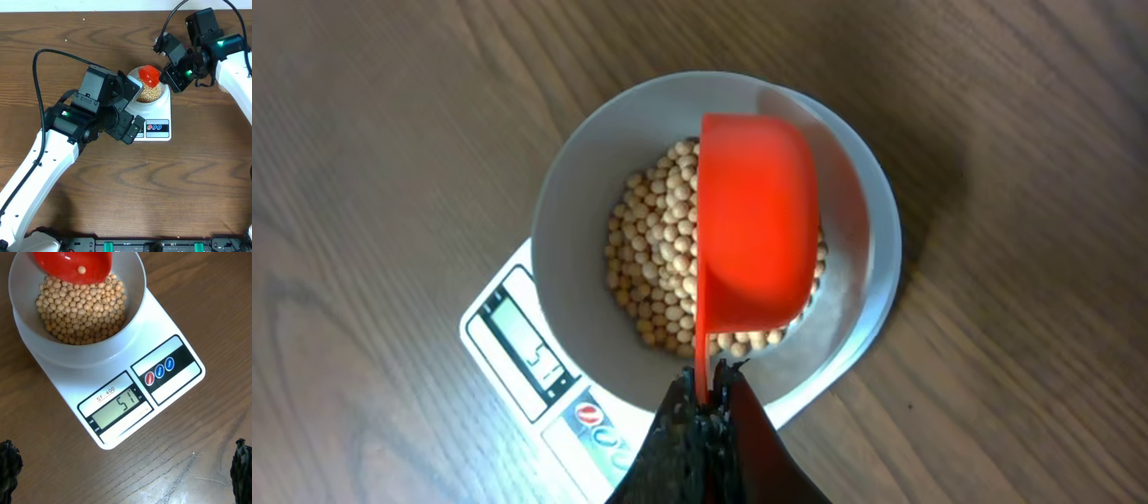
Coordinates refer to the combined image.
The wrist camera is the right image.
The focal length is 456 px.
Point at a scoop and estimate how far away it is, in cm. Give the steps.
Pixel: (758, 230)
Edges: (697, 258), (815, 259)
Size in pixels = sqrt((815 - 697)^2 + (259 - 258)^2) = 118 px
Real size ≈ 2.9 cm
Distance from the camera = focal length * real size / size in pixels = 456 * 2.9 / 118 = 11.2 cm
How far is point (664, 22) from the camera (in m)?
0.252
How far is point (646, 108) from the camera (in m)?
0.170
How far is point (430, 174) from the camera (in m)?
0.282
